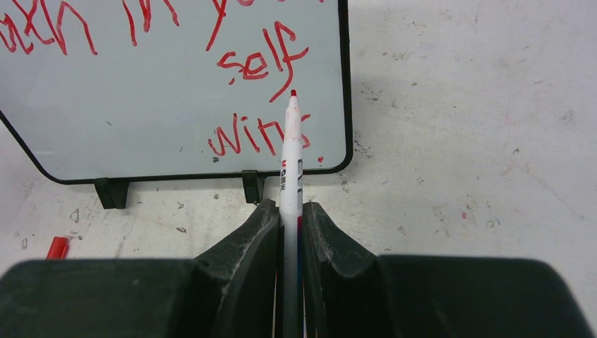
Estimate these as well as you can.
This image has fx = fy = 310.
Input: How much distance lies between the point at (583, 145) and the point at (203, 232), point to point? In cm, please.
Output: 34.2 cm or so.
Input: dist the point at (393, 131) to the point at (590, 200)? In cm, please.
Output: About 16.3 cm apart.
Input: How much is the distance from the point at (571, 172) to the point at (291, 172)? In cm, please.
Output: approx 25.8 cm
